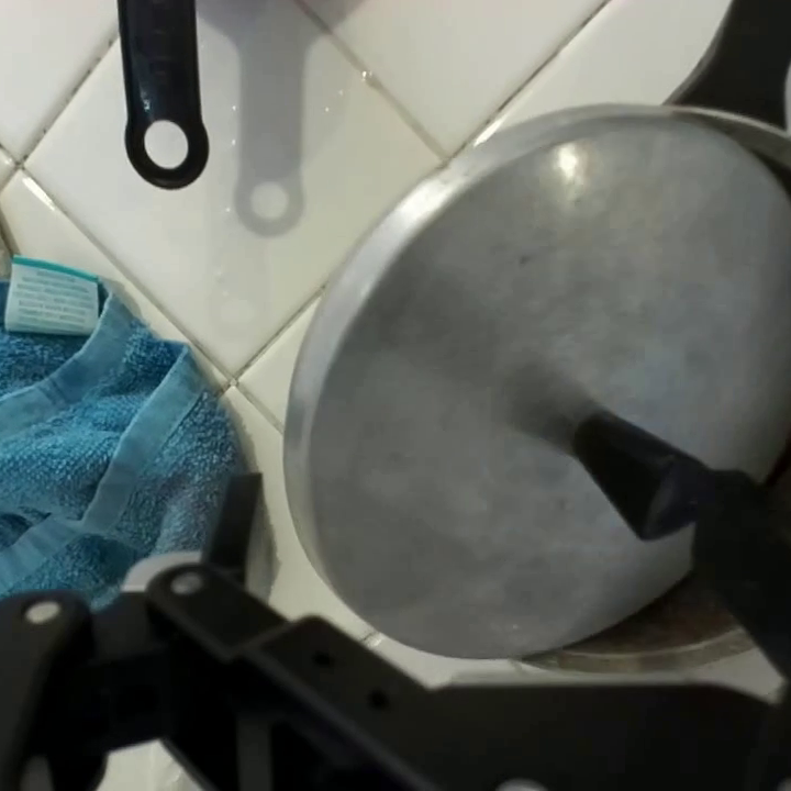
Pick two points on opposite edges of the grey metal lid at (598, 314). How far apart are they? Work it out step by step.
Real size ≈ 14.9 cm
Edge pixels: (358, 613), (736, 143)
Apparent size = sqrt((736 - 358)^2 + (613 - 143)^2) = 603 px
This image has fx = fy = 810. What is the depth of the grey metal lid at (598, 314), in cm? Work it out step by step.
Depth = focal length * real size / apparent size = 810 * 14.9 / 603 = 20.0 cm
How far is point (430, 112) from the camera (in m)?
0.264
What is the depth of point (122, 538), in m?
0.301
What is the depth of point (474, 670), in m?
0.320
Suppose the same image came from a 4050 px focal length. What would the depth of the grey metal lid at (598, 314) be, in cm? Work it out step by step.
Depth = focal length * real size / apparent size = 4050 * 14.9 / 603 = 100.1 cm
